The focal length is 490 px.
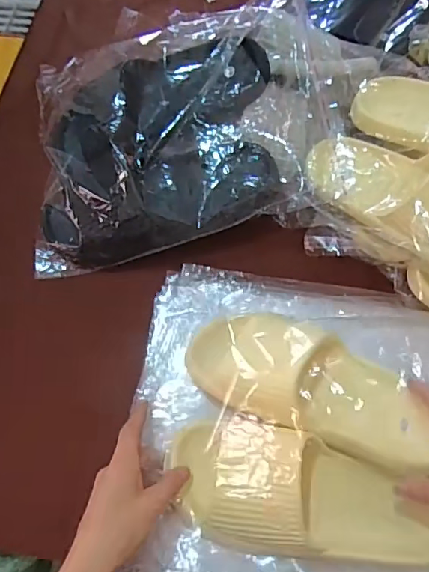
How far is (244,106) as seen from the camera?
1.865 feet

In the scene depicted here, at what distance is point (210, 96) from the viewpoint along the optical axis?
0.56m

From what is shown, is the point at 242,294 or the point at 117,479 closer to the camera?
the point at 117,479

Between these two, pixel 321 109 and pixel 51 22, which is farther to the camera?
pixel 51 22

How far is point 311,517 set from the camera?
1.495 feet

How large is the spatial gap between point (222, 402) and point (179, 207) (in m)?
0.21

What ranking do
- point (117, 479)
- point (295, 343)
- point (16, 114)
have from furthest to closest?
point (16, 114) > point (295, 343) > point (117, 479)

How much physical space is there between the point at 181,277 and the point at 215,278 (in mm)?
40

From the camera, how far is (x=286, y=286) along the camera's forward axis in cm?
57.0

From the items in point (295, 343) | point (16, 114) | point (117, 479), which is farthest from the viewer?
point (16, 114)

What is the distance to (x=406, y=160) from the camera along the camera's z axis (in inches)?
21.29

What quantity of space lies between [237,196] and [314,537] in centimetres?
34.4

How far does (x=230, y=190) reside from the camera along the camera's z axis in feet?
1.78

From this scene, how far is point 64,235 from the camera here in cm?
58.1

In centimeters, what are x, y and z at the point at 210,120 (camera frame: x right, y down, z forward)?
(-0.4, -19.1, 56.4)

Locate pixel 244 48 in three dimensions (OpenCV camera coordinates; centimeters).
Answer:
(3.5, -27.3, 55.9)

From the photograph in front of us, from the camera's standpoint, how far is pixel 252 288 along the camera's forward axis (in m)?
0.57

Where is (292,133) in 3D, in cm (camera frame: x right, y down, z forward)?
(9.5, -18.5, 59.2)

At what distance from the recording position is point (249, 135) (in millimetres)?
571

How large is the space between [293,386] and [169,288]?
0.20 m

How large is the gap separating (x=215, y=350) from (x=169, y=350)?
0.07 metres

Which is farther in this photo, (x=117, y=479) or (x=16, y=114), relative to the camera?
(x=16, y=114)

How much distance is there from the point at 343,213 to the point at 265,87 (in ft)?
0.58
